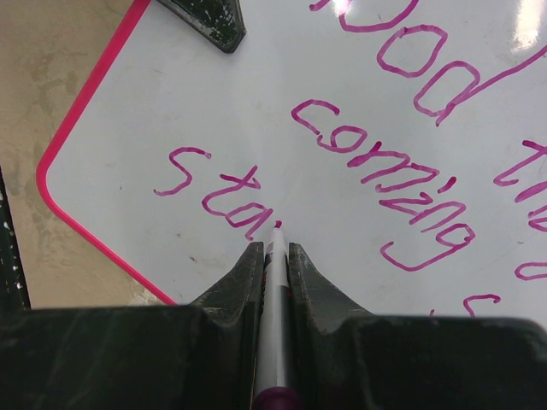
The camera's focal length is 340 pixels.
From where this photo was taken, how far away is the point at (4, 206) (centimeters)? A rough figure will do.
It's roughly 26 centimeters from the lens.
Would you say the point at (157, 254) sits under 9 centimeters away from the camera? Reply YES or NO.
NO
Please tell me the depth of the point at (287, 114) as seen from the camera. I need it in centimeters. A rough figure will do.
Looks like 15 centimeters.
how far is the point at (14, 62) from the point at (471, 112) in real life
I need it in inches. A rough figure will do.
Roughly 13 inches.
